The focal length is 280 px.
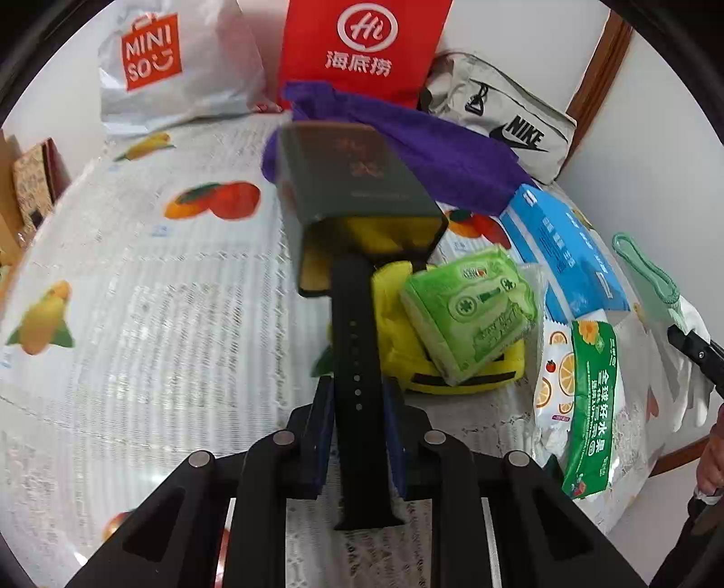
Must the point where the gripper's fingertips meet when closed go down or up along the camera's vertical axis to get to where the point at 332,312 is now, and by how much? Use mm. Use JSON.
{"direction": "up", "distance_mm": 36}

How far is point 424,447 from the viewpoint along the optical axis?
0.074 metres

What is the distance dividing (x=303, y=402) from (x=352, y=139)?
164 mm

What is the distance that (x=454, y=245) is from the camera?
0.731 ft

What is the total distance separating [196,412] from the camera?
11.2 cm

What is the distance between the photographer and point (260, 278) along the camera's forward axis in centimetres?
16.1

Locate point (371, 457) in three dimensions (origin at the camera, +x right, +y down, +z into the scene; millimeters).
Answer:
(6, 59, 105)

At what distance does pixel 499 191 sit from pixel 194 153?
325 millimetres

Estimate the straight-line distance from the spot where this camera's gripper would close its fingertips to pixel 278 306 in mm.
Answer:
64

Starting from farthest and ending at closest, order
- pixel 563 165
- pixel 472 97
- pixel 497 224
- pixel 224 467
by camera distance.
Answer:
pixel 563 165, pixel 472 97, pixel 497 224, pixel 224 467

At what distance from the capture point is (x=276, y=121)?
0.290 meters

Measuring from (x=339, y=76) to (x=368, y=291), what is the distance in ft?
1.238

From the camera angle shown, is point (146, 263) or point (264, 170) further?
point (264, 170)

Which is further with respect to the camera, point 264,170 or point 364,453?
point 264,170

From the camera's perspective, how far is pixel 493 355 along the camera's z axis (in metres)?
0.117

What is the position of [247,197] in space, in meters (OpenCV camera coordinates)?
(-0.089, -0.094, 0.198)

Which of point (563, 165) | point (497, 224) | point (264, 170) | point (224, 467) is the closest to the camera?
point (224, 467)

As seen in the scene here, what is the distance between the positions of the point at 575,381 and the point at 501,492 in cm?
11.2

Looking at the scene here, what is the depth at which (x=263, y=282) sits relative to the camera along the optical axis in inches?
6.31

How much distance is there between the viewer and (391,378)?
118 millimetres

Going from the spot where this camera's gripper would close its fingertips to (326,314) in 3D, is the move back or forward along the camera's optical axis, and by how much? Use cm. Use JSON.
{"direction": "forward", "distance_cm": 2.8}

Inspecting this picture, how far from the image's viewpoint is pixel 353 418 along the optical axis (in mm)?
108

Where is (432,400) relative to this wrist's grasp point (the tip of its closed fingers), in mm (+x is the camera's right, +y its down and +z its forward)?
(41, 13, 13)

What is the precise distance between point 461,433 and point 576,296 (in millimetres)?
155

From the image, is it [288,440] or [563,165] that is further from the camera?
[563,165]

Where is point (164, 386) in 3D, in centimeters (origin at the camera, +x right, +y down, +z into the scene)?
(-9.9, 3.7, 11.3)

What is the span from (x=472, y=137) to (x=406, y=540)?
0.503 metres
